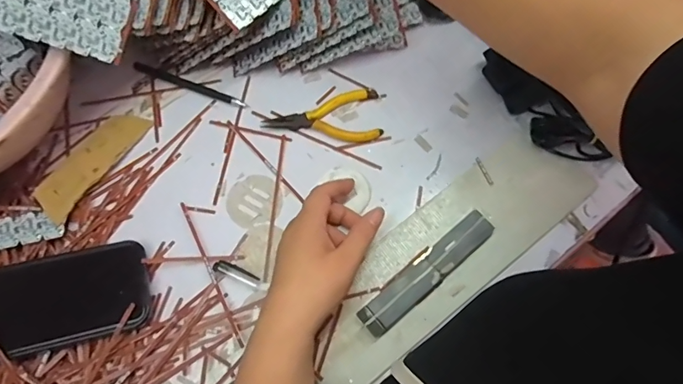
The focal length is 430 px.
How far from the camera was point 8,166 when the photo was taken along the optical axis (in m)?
0.402

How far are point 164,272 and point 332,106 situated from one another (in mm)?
230

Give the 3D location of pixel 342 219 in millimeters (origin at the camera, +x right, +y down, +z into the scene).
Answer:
(1, 26, 396)

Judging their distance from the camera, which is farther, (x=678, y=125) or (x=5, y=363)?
(x=5, y=363)

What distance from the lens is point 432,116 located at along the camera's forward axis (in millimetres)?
445

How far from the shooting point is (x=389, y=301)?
0.355 meters

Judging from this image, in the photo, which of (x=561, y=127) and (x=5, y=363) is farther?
(x=561, y=127)

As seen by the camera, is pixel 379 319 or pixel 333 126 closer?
pixel 379 319

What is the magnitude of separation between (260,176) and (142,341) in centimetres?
18.2

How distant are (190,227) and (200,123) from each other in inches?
4.43

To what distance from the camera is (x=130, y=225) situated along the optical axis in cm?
40.6

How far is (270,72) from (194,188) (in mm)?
150

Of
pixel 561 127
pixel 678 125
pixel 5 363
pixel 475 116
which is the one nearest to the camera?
pixel 678 125

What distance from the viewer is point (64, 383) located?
0.350 meters

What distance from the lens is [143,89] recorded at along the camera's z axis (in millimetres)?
463

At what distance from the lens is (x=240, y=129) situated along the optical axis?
443 mm

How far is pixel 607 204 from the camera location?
402mm

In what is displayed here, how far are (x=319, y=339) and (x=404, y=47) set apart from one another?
1.051ft

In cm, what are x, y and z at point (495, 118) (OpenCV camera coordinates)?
(16.1, -7.7, 44.3)

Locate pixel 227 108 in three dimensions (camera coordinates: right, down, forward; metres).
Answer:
(-0.121, -0.089, 0.451)

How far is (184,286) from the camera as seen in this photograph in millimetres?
393

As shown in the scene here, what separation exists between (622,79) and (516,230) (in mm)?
161

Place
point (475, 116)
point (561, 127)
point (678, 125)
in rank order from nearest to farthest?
point (678, 125) → point (561, 127) → point (475, 116)
